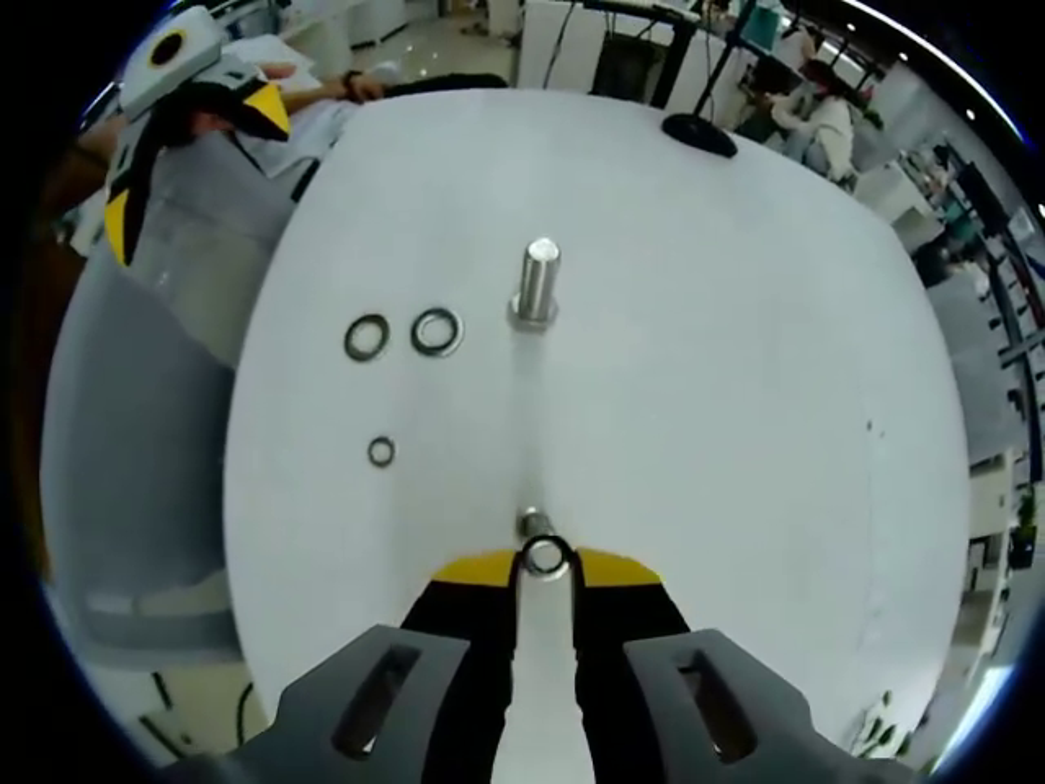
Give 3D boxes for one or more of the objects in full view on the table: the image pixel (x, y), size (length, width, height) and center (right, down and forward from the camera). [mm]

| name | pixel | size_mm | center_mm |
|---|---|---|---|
| silver metal bolt | [533, 307] | [28, 22, 65] | [7, -60, 196] |

